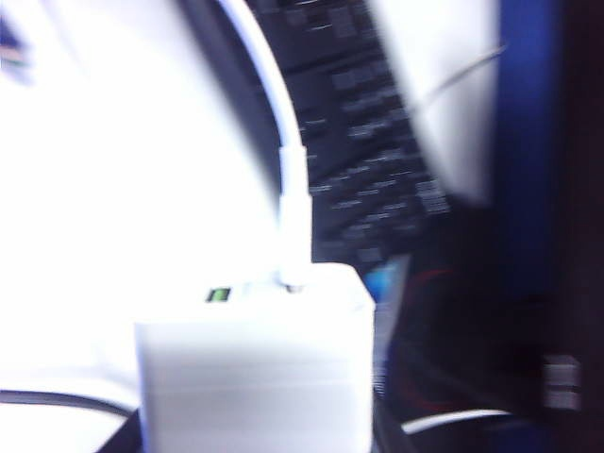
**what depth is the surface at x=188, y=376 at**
7.4 centimeters.

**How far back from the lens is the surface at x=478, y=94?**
45.4 centimeters or so.

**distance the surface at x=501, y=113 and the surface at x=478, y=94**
About 3.9 centimeters.

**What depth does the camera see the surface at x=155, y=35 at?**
It's roughly 26.9 centimeters from the lens.

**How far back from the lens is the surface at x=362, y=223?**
About 31.3 centimeters.

